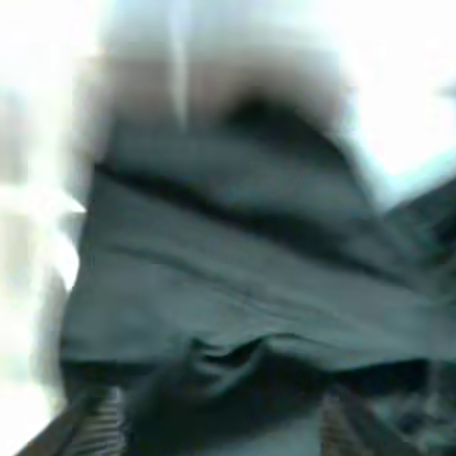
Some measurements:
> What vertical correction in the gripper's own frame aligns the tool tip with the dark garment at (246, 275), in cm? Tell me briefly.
It's 2.9 cm down.
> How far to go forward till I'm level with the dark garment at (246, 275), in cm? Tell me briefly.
About 10.8 cm, forward only.
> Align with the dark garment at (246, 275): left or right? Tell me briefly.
My answer: right.
